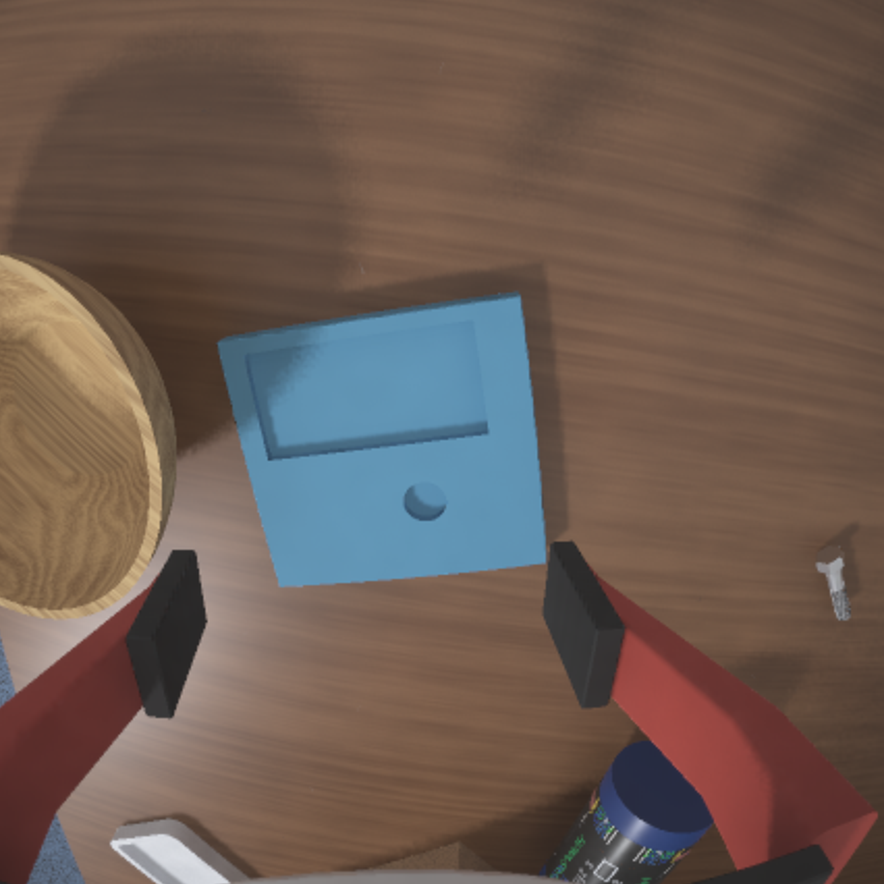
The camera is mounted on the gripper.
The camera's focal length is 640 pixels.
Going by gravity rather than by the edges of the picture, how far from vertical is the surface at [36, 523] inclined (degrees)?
About 33°
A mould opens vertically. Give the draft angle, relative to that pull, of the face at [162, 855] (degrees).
About 90°
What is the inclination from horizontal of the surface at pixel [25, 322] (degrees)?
About 47°
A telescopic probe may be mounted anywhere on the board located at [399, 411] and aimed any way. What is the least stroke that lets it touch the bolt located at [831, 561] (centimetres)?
About 13 cm
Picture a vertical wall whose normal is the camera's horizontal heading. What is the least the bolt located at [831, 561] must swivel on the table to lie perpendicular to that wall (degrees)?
About 36°
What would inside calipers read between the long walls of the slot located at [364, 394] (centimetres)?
About 4 cm
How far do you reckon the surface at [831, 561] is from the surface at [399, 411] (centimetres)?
About 20 cm
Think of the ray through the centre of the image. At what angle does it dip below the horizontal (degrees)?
About 69°
